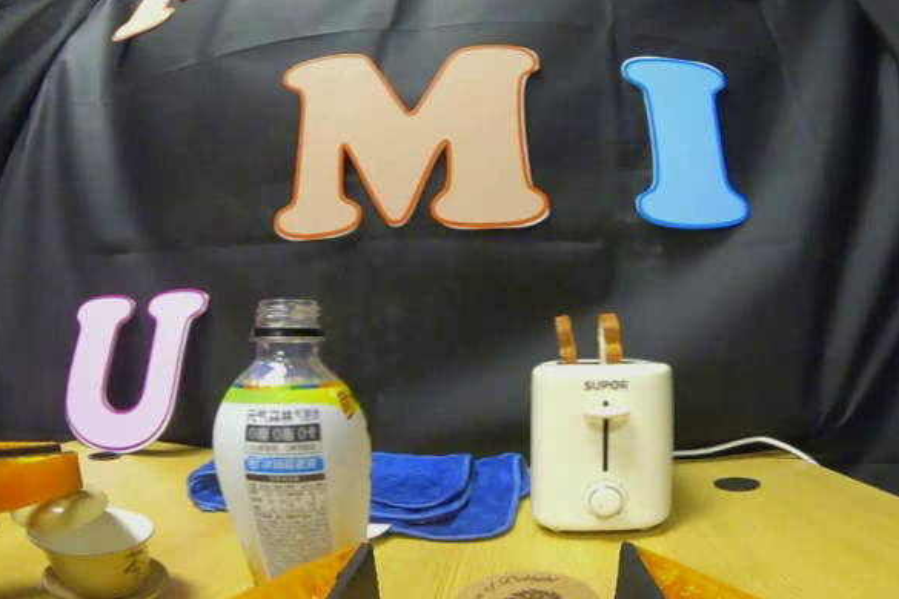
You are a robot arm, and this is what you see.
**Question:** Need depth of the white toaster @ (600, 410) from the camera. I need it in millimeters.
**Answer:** I'd estimate 399mm.

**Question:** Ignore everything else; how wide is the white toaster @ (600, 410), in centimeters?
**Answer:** I'd estimate 12.4cm.

